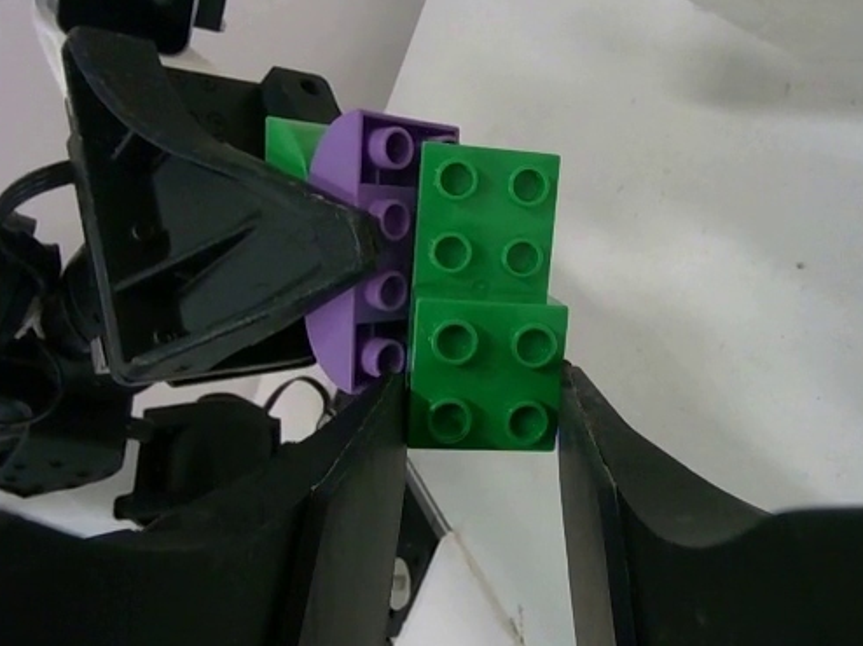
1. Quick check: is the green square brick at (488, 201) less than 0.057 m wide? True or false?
True.
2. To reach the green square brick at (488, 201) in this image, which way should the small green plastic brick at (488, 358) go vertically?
Up.
